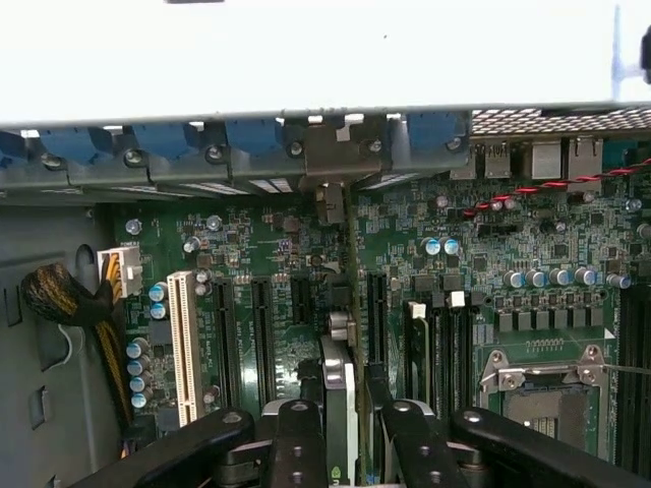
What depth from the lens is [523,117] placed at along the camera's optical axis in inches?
5.74

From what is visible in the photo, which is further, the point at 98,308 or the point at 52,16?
the point at 98,308

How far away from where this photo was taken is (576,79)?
0.063m

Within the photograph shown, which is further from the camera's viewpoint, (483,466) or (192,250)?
(192,250)

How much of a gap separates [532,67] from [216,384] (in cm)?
20.8

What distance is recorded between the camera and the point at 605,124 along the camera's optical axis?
170mm

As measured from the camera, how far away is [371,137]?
10.3 centimetres

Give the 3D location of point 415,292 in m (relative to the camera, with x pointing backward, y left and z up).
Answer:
(-0.216, -0.049, -0.023)

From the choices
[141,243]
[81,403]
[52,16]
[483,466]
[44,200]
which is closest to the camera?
[52,16]

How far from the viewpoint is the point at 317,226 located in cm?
21.3

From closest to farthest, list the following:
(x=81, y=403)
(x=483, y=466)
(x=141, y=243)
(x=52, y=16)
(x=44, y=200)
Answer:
(x=52, y=16) < (x=483, y=466) < (x=44, y=200) < (x=81, y=403) < (x=141, y=243)

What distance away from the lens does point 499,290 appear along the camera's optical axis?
22.1 cm

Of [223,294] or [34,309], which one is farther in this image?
[223,294]

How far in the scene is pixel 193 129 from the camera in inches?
3.70

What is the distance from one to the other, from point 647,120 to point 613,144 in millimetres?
48

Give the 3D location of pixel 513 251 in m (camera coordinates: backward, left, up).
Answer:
(-0.219, -0.104, -0.001)

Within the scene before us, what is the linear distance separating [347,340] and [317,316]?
0.056 meters

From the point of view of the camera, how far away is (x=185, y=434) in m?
0.091

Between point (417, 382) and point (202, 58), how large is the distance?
0.193m

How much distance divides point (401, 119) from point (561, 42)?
4.3 cm

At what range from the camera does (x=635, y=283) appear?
0.224 meters

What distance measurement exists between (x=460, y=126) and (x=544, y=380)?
0.186 meters

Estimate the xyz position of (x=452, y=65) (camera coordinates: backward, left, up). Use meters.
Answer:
(-0.061, -0.020, 0.028)
